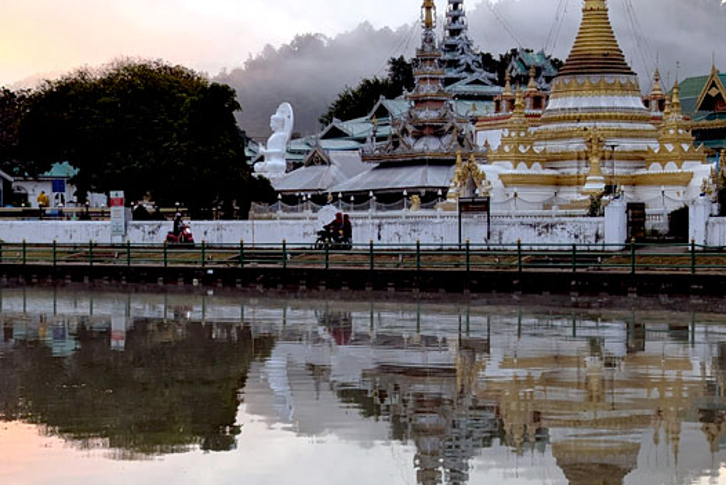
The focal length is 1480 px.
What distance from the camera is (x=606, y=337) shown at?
74.5 feet

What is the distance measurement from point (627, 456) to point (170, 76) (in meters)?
67.7

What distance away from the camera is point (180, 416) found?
1483 centimetres

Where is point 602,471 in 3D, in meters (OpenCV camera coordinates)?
(1.87, 1.79, 11.57)

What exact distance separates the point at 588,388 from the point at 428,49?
2170 inches

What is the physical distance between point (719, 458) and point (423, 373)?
6.37m

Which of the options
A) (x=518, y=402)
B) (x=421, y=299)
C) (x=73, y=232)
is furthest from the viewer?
(x=73, y=232)

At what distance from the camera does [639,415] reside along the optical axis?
14.4 m

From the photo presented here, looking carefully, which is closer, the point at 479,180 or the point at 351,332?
the point at 351,332

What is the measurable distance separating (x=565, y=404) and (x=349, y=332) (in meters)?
9.60

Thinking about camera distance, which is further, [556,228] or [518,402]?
[556,228]

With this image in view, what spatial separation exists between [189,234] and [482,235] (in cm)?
998

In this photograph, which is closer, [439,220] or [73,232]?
[439,220]

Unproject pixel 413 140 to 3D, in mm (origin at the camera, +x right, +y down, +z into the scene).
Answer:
(2206, -4469, 64791)

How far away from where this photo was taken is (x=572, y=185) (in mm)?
44521

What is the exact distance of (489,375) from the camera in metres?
17.8

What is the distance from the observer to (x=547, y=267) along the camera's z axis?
35.1 meters

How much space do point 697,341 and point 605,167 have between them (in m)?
23.2

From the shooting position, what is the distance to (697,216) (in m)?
36.1

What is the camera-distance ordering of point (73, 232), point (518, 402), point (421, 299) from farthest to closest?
point (73, 232) > point (421, 299) > point (518, 402)

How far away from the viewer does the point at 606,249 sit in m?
35.8

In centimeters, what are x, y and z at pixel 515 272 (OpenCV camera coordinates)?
(341, 68, 3313)

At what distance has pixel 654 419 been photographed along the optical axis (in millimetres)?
14153
